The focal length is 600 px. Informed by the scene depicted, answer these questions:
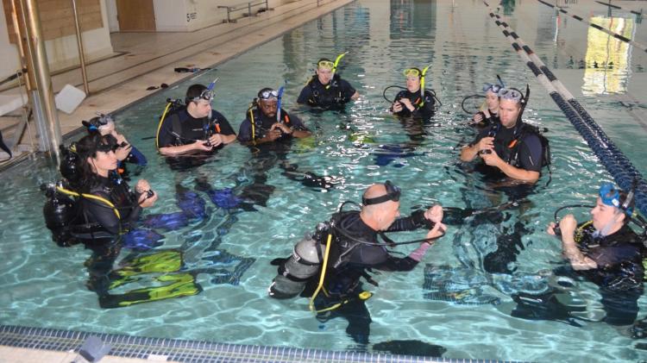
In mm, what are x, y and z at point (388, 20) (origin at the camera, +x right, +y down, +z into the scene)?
(2102, -5205, 19312)

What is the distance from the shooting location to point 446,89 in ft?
29.8

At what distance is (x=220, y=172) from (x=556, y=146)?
3.43 meters

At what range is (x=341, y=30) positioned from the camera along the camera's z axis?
54.9ft

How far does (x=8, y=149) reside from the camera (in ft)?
19.2

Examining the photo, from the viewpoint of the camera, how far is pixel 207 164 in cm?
568

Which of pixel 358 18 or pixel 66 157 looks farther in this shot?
pixel 358 18

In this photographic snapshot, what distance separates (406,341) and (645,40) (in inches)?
552

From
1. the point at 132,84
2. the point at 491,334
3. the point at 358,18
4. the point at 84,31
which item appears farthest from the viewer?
the point at 358,18

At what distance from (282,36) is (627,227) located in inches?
513

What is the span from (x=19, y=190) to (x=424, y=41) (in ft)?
35.8

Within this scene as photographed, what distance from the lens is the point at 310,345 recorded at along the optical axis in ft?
10.2

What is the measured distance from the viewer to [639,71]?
34.6 ft

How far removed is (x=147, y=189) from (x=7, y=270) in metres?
1.03

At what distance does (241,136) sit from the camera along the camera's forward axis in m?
5.95

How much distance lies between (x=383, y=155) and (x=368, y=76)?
4.59m

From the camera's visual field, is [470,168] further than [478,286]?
Yes

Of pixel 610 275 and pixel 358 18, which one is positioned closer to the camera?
pixel 610 275

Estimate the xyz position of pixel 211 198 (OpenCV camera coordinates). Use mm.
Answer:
(-917, 142, 4914)

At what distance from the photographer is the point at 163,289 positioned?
141 inches

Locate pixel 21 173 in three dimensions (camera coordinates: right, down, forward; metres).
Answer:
(-2.82, -0.07, 5.59)

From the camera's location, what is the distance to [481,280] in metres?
3.65

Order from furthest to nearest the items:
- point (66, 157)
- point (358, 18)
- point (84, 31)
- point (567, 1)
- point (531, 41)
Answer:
point (567, 1), point (358, 18), point (531, 41), point (84, 31), point (66, 157)
